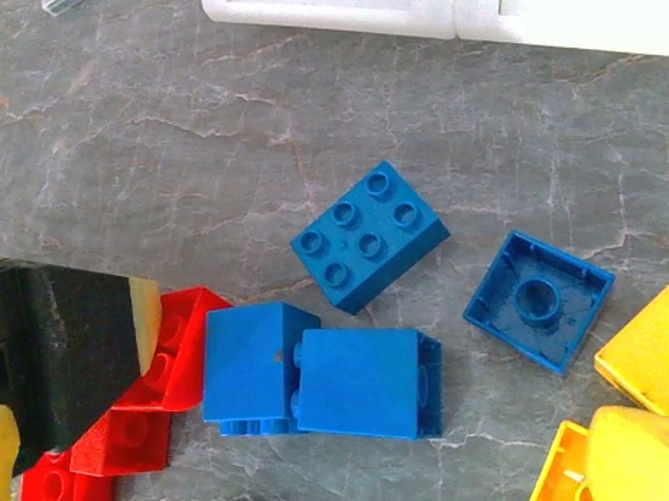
Operator: In the left-right direction, how far is the studded blue brick @ column 370, row 381 from the fingers?
Options: right by 2.1 cm | left by 2.1 cm
Robot: right by 2.1 cm
Operator: In the left-right direction, how far is the red lego @ column 61, row 500 from the fingers?
Options: left by 9.4 cm | right by 9.4 cm
Robot: left by 9.4 cm
Operator: how far do the fingers have to go forward to get to the studded blue brick @ column 370, row 381
Options: 3.8 cm | 6.4 cm | 2.3 cm
Robot: 6.4 cm
Operator: Along the gripper's pointing direction, would the red lego @ column 61, row 500 lie beyond a 11 cm advance?
Options: No | Yes
Robot: No
Operator: How far above or below the gripper's pointing line does the red lego @ column 61, row 500 sit in the in-hand camera?
Options: up by 12.2 cm | down by 12.2 cm
Robot: down by 12.2 cm
